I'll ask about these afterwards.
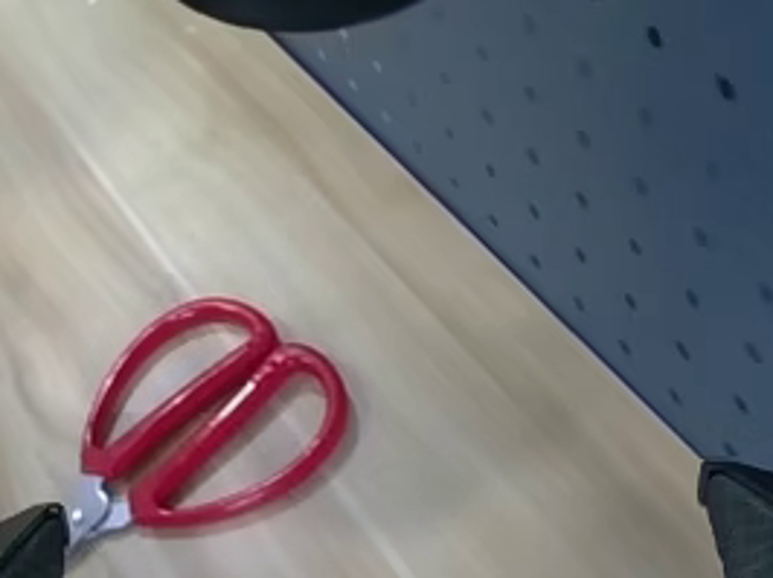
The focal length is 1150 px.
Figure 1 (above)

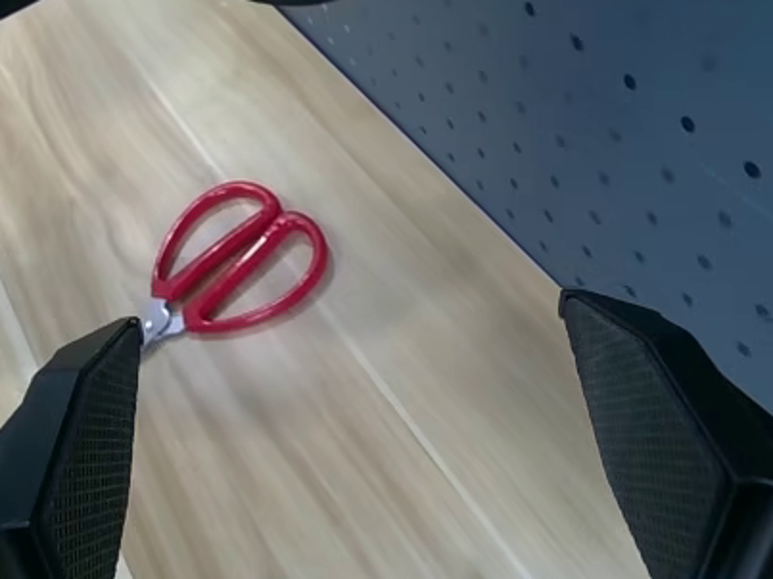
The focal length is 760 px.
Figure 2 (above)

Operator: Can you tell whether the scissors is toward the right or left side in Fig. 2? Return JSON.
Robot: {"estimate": "left"}
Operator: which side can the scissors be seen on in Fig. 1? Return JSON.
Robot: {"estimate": "left"}
